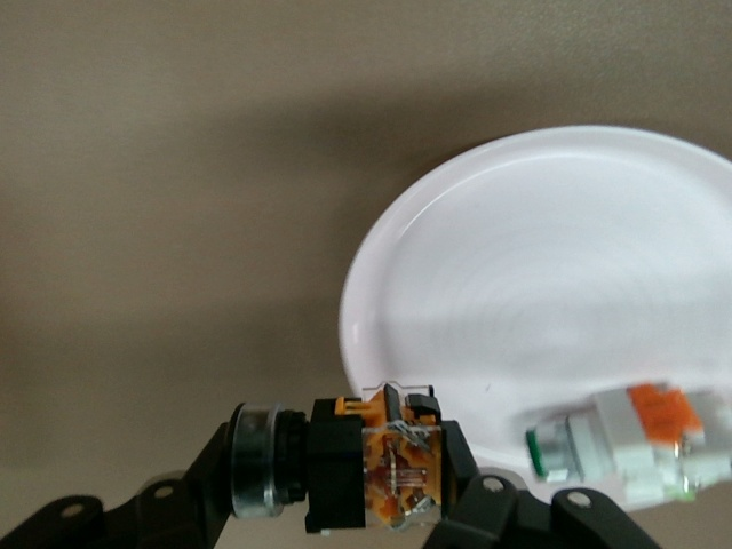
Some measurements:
From the look of it, the point at (181, 392) is 0.277 meters from the camera.
The image puts the switch near (376, 464) at a depth of 0.131 meters.
Out of the point at (673, 269) and the point at (345, 376), closest to the camera is the point at (673, 269).
From the look of it, the point at (597, 342) is 0.197 meters from the camera.
The point at (569, 276) is at a depth of 0.188 meters.
